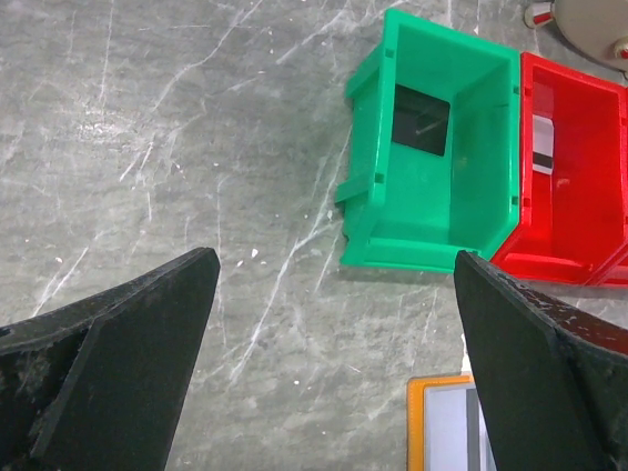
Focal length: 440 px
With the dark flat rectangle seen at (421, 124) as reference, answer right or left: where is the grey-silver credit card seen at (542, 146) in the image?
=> Right
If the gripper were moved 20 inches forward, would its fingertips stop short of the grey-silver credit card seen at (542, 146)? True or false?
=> False
